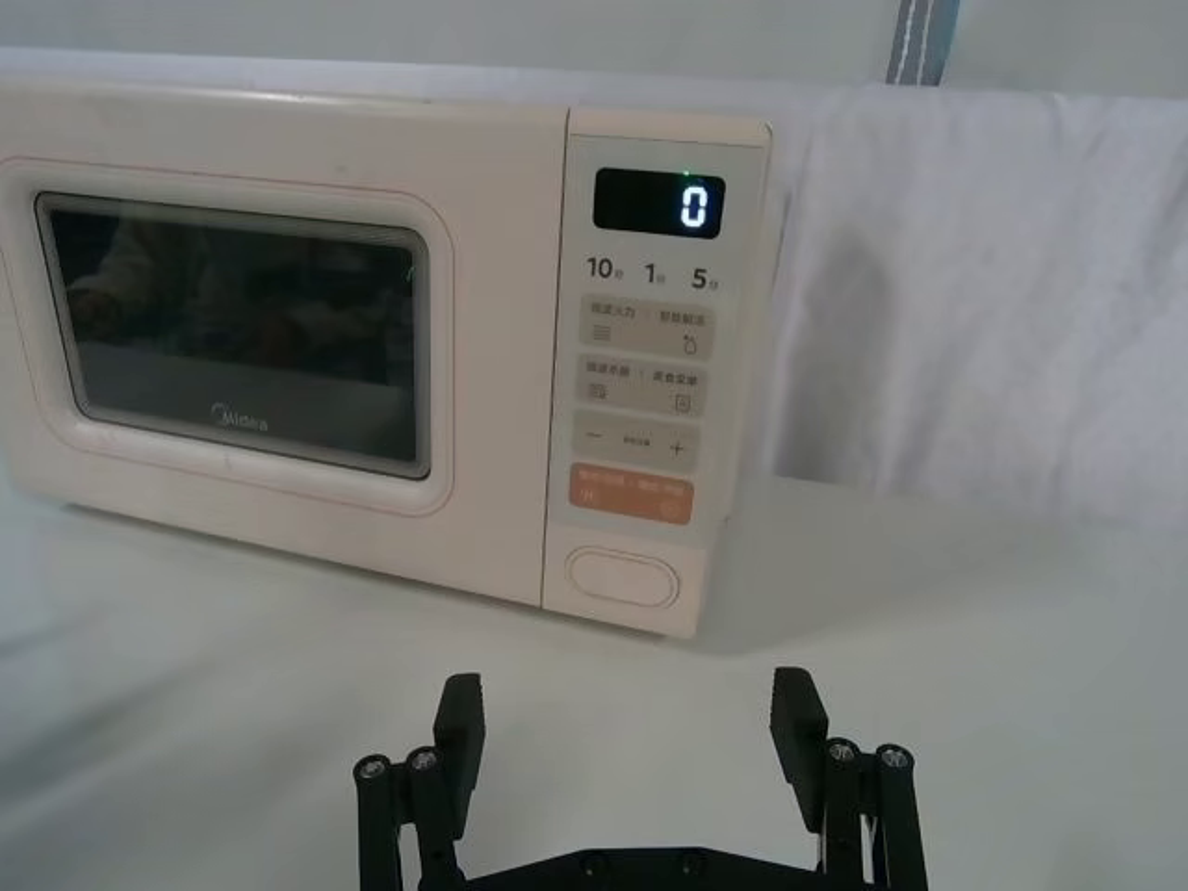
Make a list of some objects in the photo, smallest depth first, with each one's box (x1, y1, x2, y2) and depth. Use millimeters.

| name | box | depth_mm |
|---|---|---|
| white microwave oven | [0, 67, 778, 637] | 334 |
| white cloth curtain | [763, 89, 1188, 527] | 584 |

